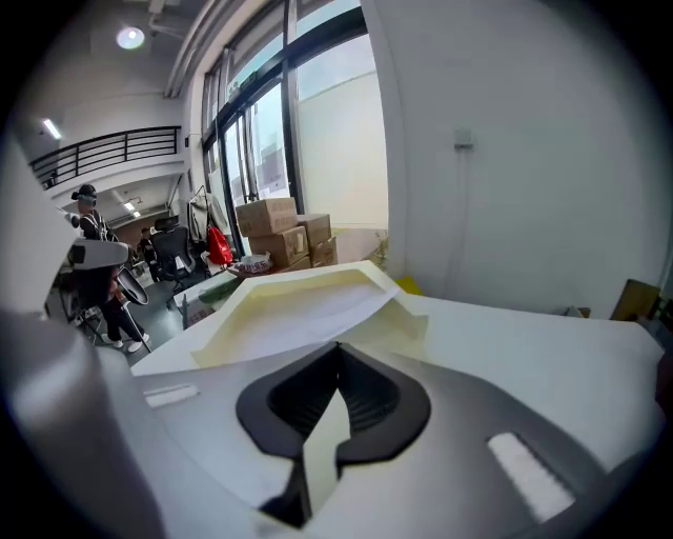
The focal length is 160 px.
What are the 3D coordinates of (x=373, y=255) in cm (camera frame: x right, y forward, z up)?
(28.9, 129.1, 9.2)

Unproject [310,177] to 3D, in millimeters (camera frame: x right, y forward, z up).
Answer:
(-257, 1328, 812)

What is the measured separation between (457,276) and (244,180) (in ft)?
7.916

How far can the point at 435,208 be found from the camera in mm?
667

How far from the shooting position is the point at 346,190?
1206 millimetres

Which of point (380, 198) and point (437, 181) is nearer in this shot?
point (437, 181)

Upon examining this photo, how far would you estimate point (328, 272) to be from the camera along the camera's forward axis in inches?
13.41

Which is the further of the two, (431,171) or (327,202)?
(327,202)

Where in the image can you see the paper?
(300, 319)

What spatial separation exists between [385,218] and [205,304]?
1.231m

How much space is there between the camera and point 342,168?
1.150m

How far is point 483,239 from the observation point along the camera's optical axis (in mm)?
591

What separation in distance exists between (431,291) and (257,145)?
7.435ft

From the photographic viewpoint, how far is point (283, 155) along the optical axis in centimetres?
135.1

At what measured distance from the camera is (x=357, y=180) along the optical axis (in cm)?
112.7

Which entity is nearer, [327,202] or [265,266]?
[265,266]

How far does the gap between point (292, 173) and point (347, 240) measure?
2.663 ft

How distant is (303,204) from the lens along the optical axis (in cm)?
144.5
